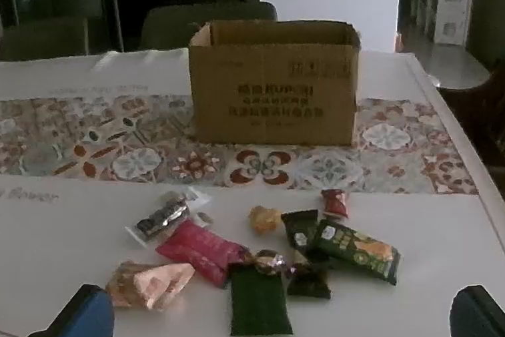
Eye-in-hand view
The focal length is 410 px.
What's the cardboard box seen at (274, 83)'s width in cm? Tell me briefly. Width-wise, the cardboard box seen at (274, 83) comes in at 22.8 cm.
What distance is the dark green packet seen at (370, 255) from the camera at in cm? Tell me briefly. In camera coordinates, the dark green packet seen at (370, 255) has a depth of 39.2 cm.
